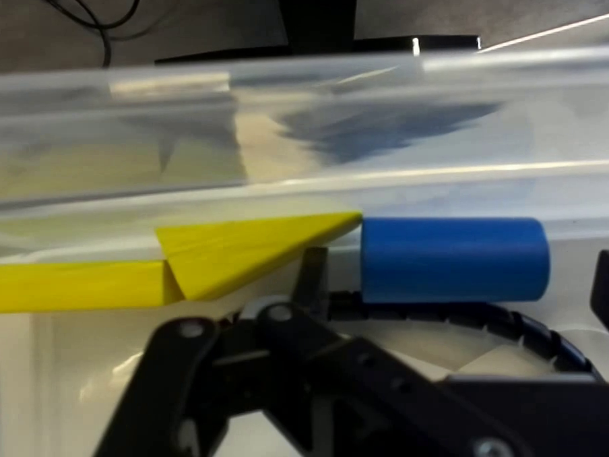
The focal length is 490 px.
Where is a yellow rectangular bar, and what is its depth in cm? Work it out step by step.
Position in the image: (64, 286)
Endpoints: (67, 262), (68, 310)
Apparent span = sqrt((68 - 67)^2 + (310 - 262)^2) = 48 px
Real span: about 1.4 cm
Depth = focal length * real span / apparent span = 490 * 1.4 / 48 = 14.3 cm
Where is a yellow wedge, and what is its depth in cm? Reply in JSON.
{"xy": [239, 252], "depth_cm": 15.3}
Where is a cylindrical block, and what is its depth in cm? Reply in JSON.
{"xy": [455, 261], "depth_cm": 16.2}
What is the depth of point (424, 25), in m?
1.030
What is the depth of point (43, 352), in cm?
17.9
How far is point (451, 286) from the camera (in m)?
0.165
